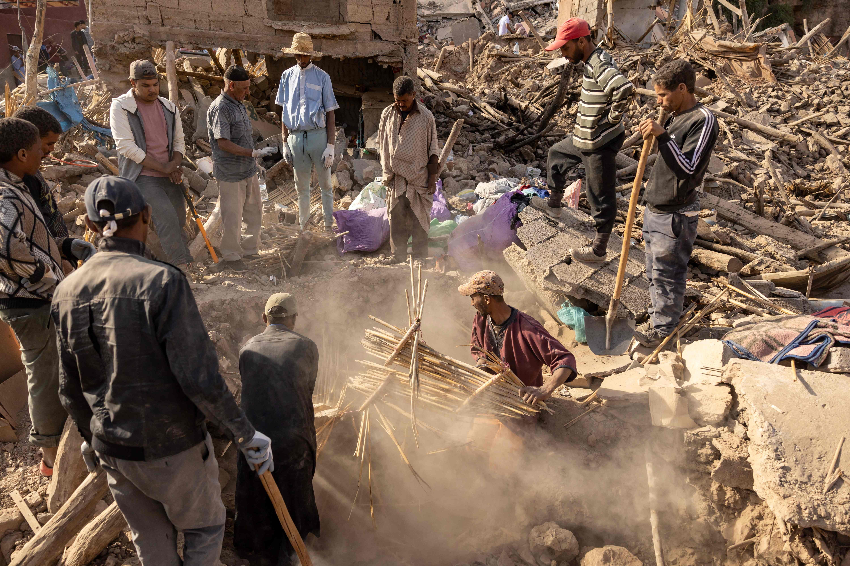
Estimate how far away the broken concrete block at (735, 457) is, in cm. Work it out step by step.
Endpoints: (731, 432), (731, 486)
True size: about 34.1 cm
Apparent size = 486 - 432 = 54 px
Focal length: about 530 px
Distance = focal length * true size / apparent size = 530 * 34.1 / 54 = 334.7 cm
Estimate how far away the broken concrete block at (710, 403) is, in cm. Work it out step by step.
Endpoints: (681, 394), (730, 394)
True size: about 32.3 cm
Apparent size = 730 - 681 = 49 px
Distance = focal length * true size / apparent size = 530 * 32.3 / 49 = 349.4 cm
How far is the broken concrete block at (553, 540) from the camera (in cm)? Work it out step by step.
Endpoints: (529, 543), (578, 543)
True size: about 30.7 cm
Apparent size = 578 - 529 = 49 px
Distance = focal length * true size / apparent size = 530 * 30.7 / 49 = 332.1 cm
